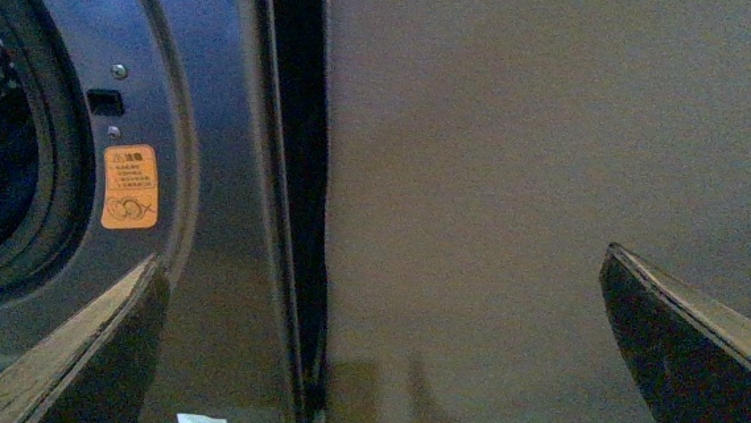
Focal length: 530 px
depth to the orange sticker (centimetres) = 28.5
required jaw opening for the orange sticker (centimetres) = 3.1
